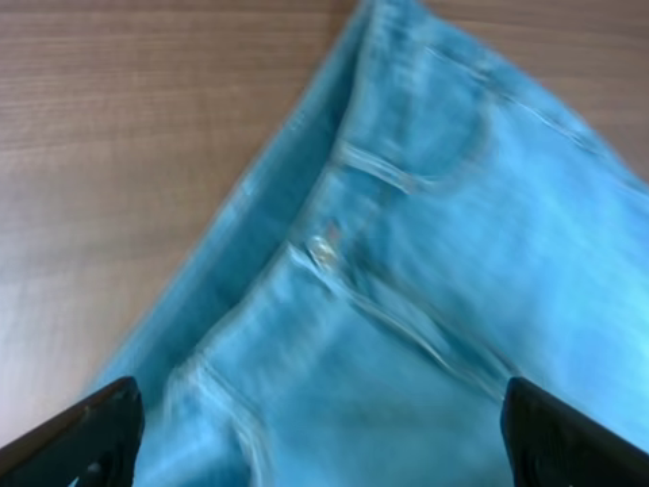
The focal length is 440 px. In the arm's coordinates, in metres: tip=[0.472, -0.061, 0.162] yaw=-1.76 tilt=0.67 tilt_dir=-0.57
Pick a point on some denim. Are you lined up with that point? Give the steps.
Denim: pixel (441, 254)
Where the gripper would land if lowered vertically: (241, 346)
Offset right in the picture: about 0.133 m
Offset up in the picture: about 0.060 m
Picture right, in the arm's axes = (cos(yaw), sin(yaw)) = (cos(-1.76), sin(-1.76)) = (-0.188, -0.982)
Picture up, in the arm's axes = (-sin(yaw), cos(yaw)) = (0.982, -0.188)
Move = offset right * picture right + offset up * picture up = 0.133 * (-0.188, -0.982) + 0.060 * (0.982, -0.188) = (0.034, -0.142) m
New position = tip + move = (0.472, -0.061) + (0.034, -0.142) = (0.506, -0.203) m
Distance to move = sqrt(0.034^2 + (-0.142)^2) = 0.146 m
Lined up (within 0.02 m)? 0.146 >= 0.02, so no
